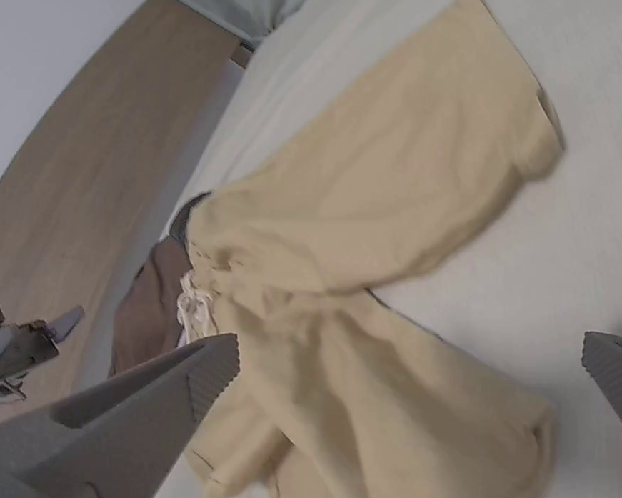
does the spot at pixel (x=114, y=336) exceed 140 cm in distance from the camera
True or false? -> false
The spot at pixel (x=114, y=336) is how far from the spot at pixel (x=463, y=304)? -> I'd say 62.1 cm.
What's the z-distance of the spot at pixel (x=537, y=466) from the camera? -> About 11.6 cm from the camera.
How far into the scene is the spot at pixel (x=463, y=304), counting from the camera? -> The spot at pixel (x=463, y=304) sits about 17.5 cm away.
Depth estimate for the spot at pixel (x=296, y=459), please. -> That's 24.6 cm.
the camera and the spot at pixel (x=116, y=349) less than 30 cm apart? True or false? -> false
